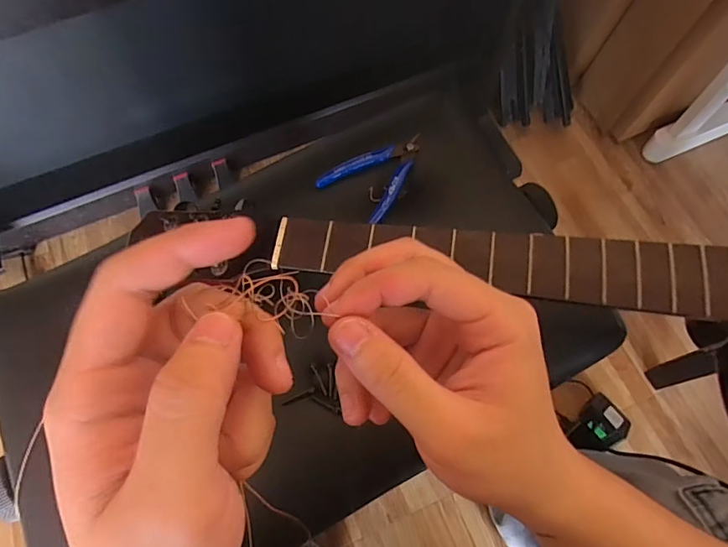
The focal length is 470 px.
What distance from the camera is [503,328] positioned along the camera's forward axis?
19.1 cm

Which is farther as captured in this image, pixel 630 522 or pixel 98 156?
pixel 98 156

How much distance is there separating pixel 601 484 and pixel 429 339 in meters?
0.100

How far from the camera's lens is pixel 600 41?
1.028 meters

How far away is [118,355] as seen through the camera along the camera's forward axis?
0.152m

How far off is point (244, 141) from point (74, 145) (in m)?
0.384

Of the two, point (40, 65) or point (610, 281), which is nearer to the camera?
point (610, 281)

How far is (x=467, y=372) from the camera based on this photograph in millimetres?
200

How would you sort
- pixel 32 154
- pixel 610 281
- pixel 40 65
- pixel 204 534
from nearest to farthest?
pixel 204 534
pixel 610 281
pixel 40 65
pixel 32 154

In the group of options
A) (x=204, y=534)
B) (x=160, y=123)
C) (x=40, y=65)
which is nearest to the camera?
(x=204, y=534)

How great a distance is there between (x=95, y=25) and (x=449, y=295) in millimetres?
1049

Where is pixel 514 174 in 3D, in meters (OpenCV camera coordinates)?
(0.326, -0.213, 1.018)

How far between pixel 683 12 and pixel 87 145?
4.098 ft

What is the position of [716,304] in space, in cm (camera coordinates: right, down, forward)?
(23.6, 2.1, 31.5)

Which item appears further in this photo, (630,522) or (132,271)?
(630,522)

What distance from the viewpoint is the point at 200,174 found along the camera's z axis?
1031 mm

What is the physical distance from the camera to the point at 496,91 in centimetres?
104.5

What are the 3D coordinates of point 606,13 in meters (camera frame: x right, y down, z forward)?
(0.512, -0.549, 0.991)

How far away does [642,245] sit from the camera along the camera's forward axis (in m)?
0.336

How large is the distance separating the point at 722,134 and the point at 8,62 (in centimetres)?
146.6

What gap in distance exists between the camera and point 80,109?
1008 millimetres

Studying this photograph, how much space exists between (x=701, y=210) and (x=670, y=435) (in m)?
0.508

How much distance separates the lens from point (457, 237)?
1.174ft
